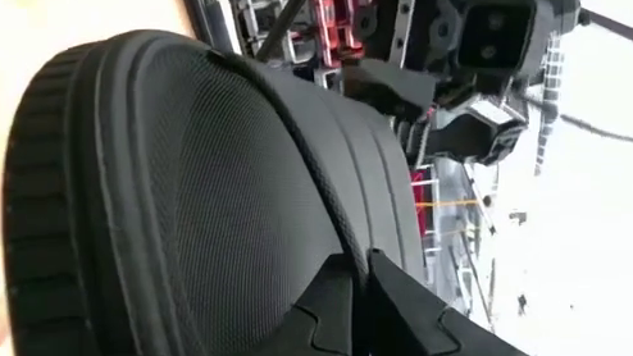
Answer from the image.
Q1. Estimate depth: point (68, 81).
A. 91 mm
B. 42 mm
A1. A.

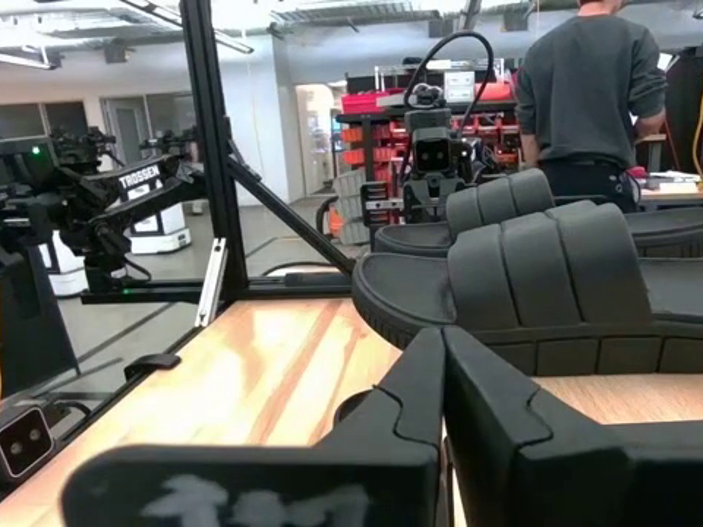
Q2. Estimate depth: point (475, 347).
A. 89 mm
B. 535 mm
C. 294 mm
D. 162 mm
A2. A.

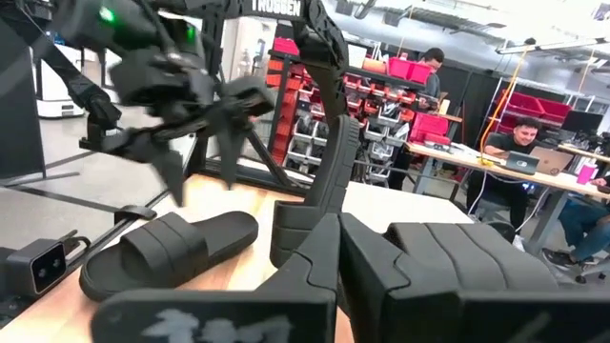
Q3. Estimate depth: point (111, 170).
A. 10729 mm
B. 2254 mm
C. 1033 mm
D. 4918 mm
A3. B.

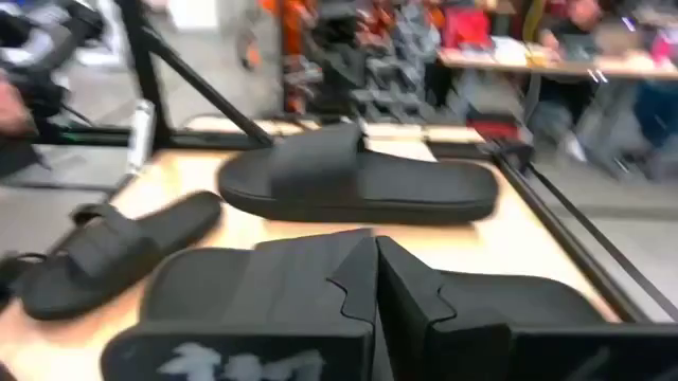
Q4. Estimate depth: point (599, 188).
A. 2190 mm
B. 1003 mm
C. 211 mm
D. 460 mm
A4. A.

